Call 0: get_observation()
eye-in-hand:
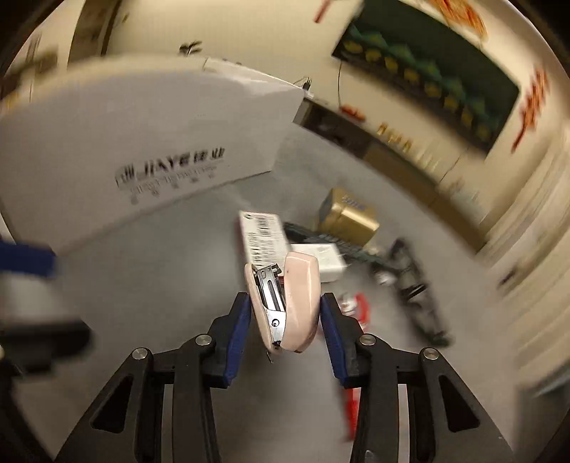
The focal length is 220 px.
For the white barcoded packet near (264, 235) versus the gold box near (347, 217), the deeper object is the gold box.
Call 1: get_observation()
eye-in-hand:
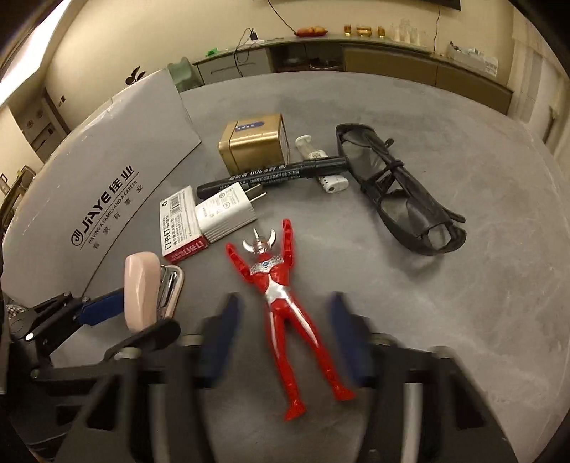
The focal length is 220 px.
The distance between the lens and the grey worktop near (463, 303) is 10.4 centimeters.
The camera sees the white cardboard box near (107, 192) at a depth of 16.8 centimeters.
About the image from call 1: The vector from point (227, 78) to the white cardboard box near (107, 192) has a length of 164.9 centimeters.
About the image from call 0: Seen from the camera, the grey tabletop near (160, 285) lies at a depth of 14.2 centimeters.
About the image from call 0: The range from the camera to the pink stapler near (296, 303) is 11.1 centimeters.
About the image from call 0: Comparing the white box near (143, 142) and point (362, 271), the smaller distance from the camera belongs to the white box near (143, 142).
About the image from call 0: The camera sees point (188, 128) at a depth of 14.3 centimeters.
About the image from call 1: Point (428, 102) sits 24.6 centimeters from the camera.
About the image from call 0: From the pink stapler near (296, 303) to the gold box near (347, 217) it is 14.0 centimeters.
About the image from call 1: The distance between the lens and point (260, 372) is 11.0 centimeters.
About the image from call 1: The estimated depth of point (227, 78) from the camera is 128.2 centimeters.
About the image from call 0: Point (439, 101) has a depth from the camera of 105.5 centimeters.
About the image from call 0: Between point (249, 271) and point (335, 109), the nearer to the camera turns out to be point (249, 271).
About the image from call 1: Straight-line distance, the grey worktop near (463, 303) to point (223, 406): 16.6 centimeters.
